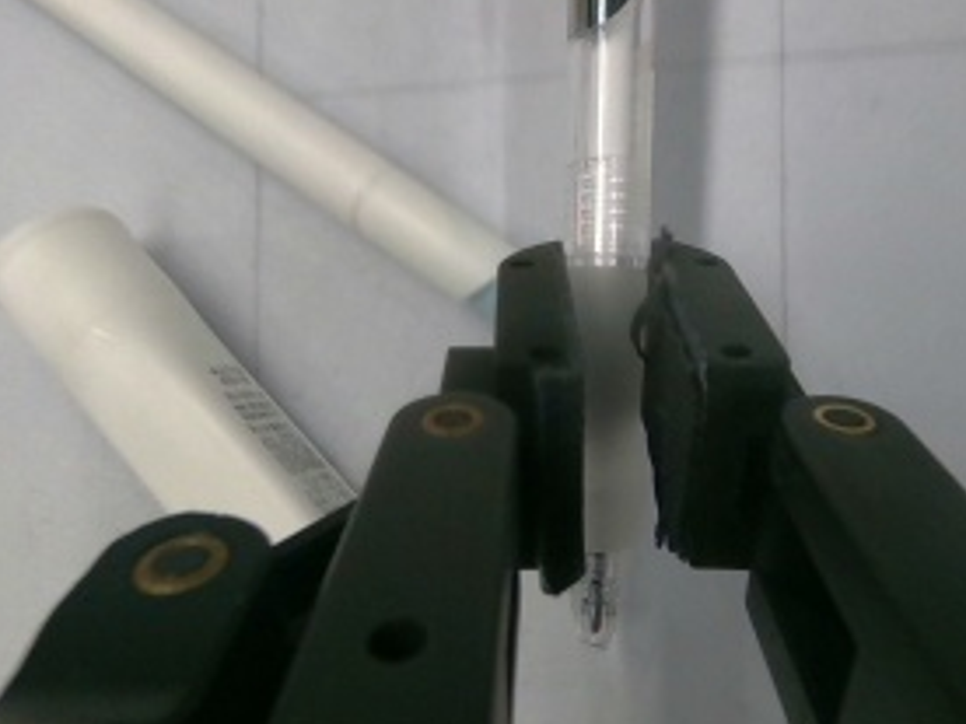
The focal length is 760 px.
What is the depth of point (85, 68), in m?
0.147
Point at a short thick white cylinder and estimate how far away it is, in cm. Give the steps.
Location: (222, 456)
Edge pixels: (104, 432), (215, 336)
Apparent span = √((215 − 104)² + (432 − 336)²) = 147 px
True span ≈ 2.3 cm
Distance from the camera = focal length × true span ÷ apparent span = 760 × 2.3 ÷ 147 = 11.9 cm
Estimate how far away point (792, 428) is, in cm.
7.9
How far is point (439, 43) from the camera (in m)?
0.133
